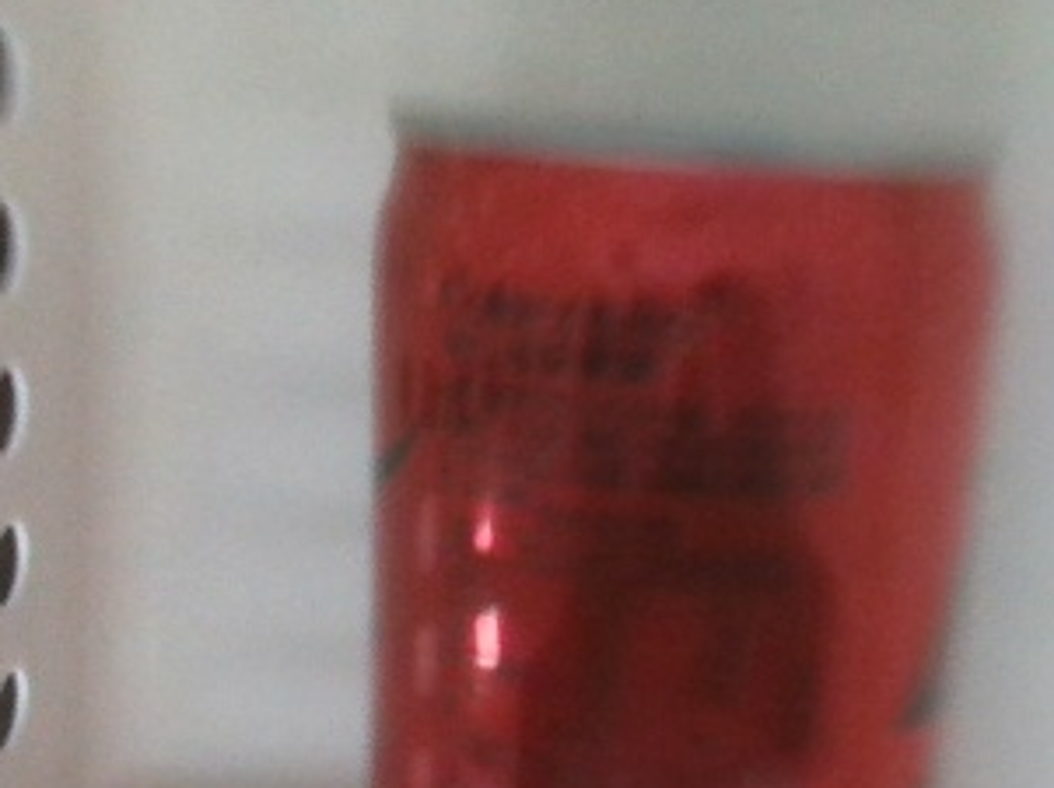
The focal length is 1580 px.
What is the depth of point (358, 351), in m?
0.18
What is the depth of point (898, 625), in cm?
17.2
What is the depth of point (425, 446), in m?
0.16
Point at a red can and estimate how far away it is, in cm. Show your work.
Pixel: (681, 642)
Edge pixels: (378, 658), (939, 669)
Span in pixels = sqrt((939 - 378)^2 + (669 - 658)^2) = 561 px
Actual span ≈ 6.2 cm
Distance = focal length * actual span / span in pixels = 1580 * 6.2 / 561 = 17.5 cm
